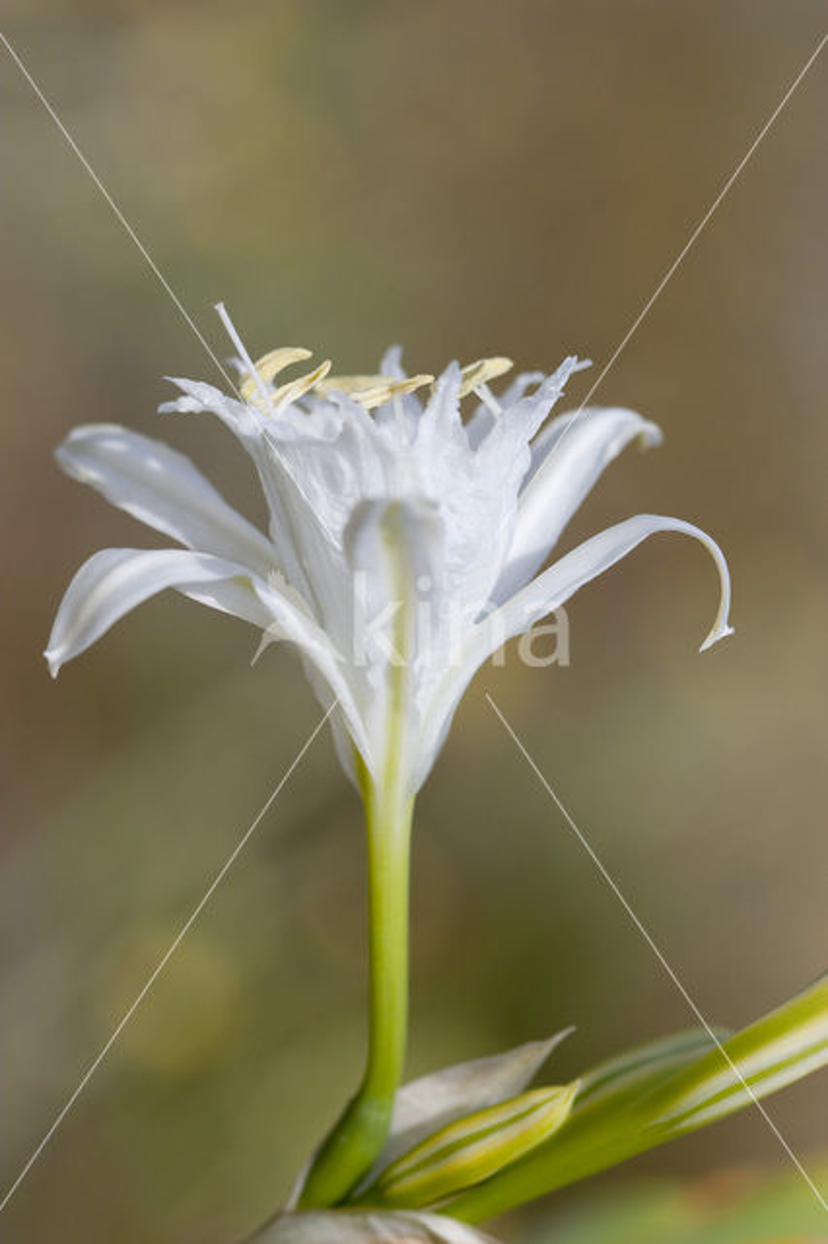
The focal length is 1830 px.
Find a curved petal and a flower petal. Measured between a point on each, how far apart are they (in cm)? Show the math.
Curved petal: pixel (208, 587), depth ≈ 22.5 cm
Flower petal: pixel (551, 599), depth ≈ 22.7 cm
Gap across the image ≈ 4.2 cm
Depth gap = 22.7 - 22.5 = 0.2 cm
Total distance = sqrt(gap across the image^2 + depth gap^2) = sqrt(4.2^2 + 0.2^2) = 4.2 cm
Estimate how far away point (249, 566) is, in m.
0.23
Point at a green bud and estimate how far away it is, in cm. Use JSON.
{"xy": [473, 1147], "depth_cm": 21.8}
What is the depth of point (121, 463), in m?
0.24
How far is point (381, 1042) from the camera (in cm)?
22.5
